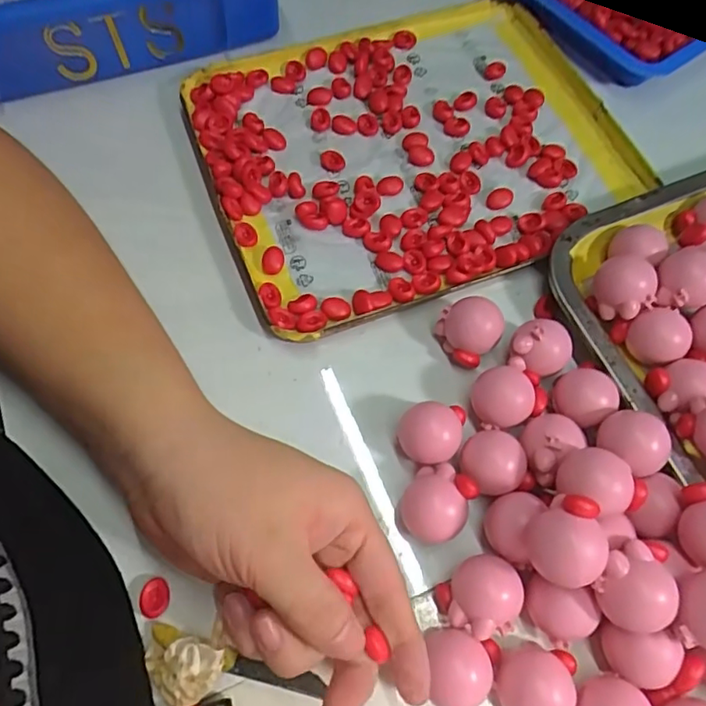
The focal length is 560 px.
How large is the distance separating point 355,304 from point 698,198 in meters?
0.203

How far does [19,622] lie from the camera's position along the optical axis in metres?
0.196

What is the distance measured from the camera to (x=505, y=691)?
226mm

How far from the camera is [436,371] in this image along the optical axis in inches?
11.58

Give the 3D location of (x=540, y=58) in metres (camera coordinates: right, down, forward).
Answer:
(0.125, -0.197, 0.374)

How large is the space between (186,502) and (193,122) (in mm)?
253

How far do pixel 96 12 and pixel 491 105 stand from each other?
0.803 ft

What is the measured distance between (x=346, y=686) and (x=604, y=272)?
0.736 ft

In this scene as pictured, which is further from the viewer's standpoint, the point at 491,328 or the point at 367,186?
the point at 367,186

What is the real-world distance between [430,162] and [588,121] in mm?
109

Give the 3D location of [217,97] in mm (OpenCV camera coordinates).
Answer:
(-84, -159, 346)

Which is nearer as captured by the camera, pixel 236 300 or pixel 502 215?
pixel 236 300

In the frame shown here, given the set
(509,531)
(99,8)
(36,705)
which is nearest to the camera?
(36,705)

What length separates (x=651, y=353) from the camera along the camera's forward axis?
282mm

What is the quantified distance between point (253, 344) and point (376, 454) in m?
0.086

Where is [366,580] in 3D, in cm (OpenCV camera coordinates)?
(0.5, 8.8, 21.8)

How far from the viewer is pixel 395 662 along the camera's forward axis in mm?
213

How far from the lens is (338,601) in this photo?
20.0 centimetres

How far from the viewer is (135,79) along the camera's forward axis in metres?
0.371

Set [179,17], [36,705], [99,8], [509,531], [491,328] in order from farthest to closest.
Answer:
1. [179,17]
2. [99,8]
3. [491,328]
4. [509,531]
5. [36,705]

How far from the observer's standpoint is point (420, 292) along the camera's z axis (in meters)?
0.306

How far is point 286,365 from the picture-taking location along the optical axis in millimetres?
294

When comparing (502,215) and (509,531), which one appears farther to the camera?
(502,215)
